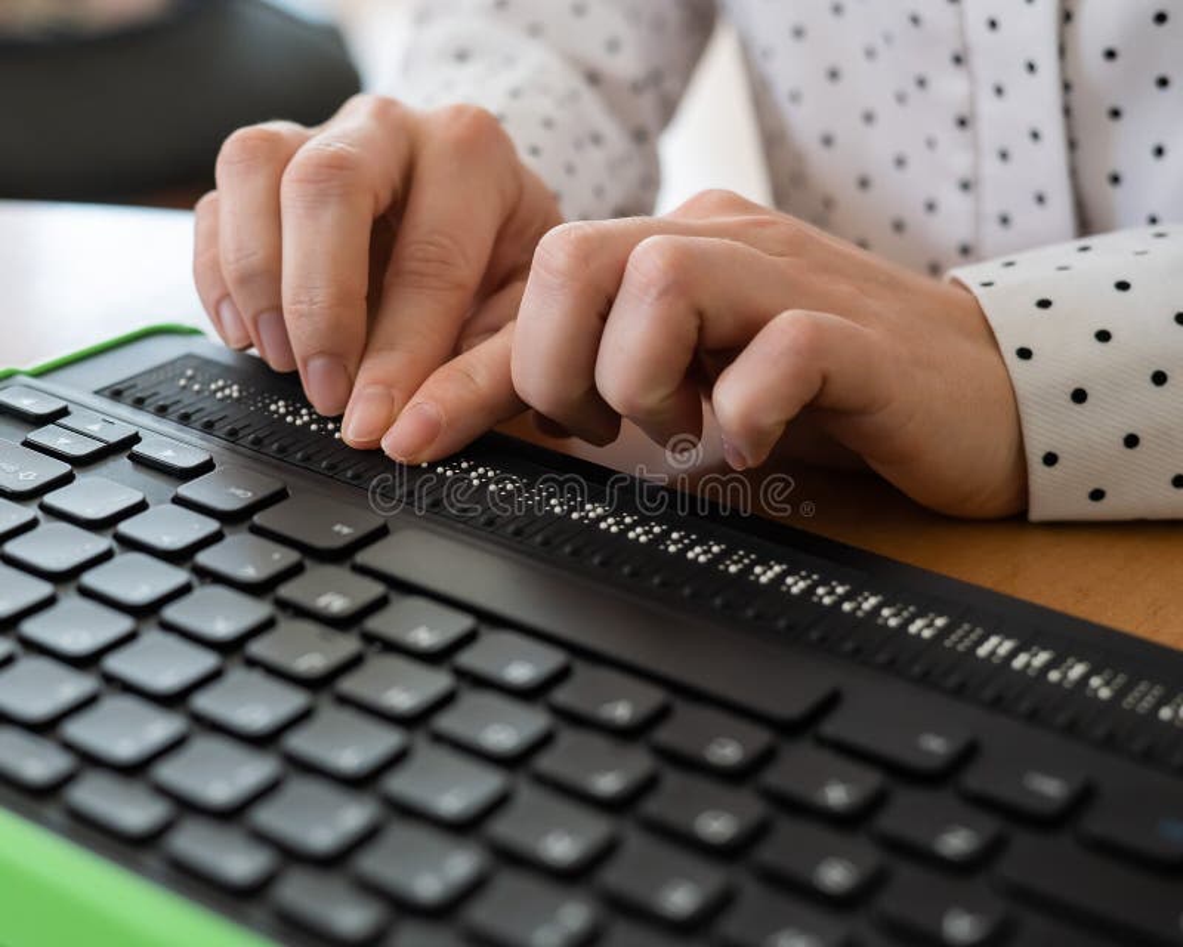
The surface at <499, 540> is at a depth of 290 millimeters.
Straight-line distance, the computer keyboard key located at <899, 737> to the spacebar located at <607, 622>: 42 millimeters.
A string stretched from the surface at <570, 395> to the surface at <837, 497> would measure 46 millimeters.
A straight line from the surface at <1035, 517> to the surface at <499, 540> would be 88 millimeters long.
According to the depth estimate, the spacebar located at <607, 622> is 267 millimeters from the camera.
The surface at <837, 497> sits 333 millimeters from the camera.
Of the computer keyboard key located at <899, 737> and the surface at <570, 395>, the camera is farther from the surface at <570, 395>.
